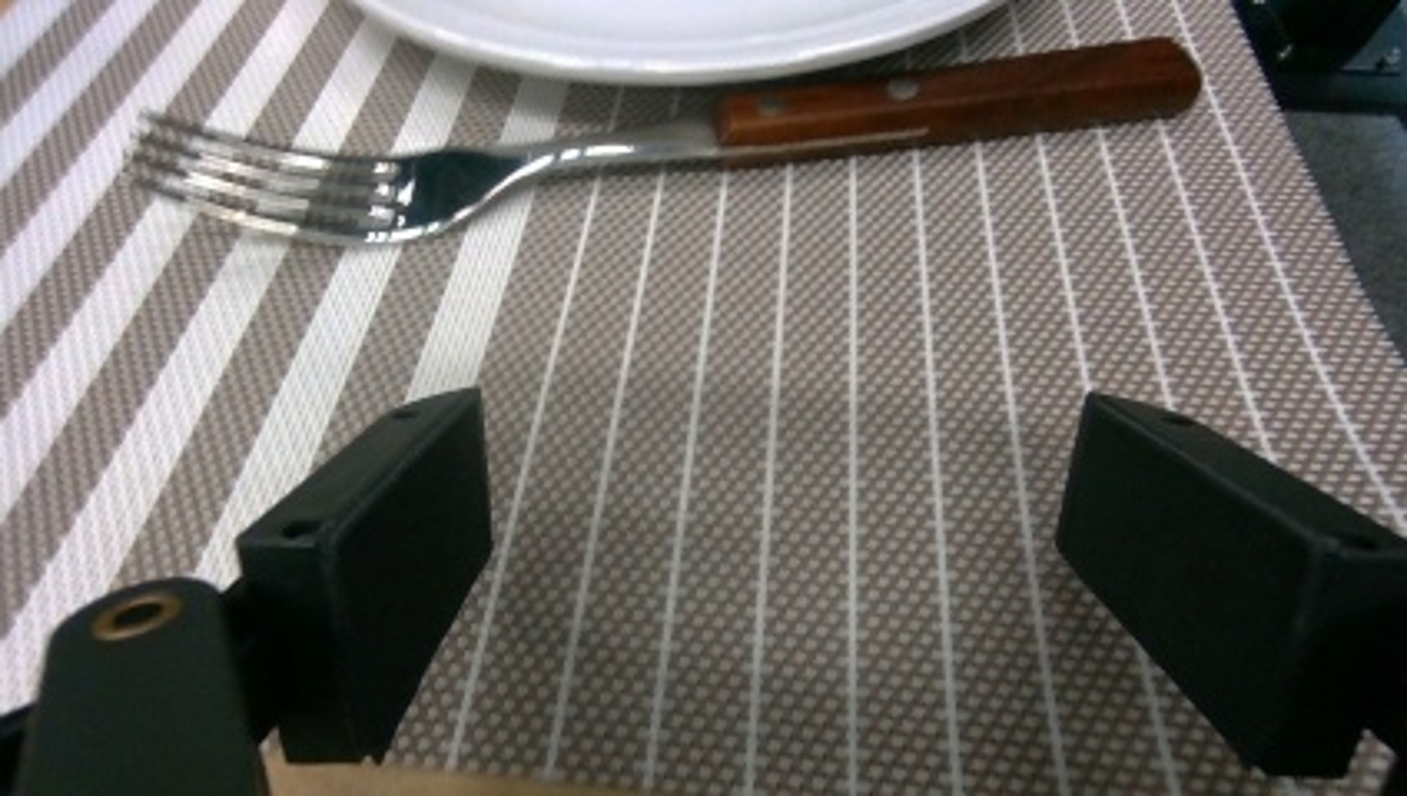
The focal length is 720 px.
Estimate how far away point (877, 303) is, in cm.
12.7
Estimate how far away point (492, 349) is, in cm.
12.5
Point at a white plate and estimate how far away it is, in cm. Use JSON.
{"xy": [662, 41], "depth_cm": 14.3}
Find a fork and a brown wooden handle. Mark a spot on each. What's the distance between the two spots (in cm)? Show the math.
Fork: pixel (323, 197), depth ≈ 14.4 cm
Brown wooden handle: pixel (1129, 81), depth ≈ 14.1 cm
Gap across the image ≈ 16.2 cm
Depth gap = 14.4 − 14.1 = 0.3 cm
Straight-line distance = √(gap across the image² + depth gap²) = √(16.2² + 0.3²) = 16.2 cm
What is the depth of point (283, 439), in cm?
11.7
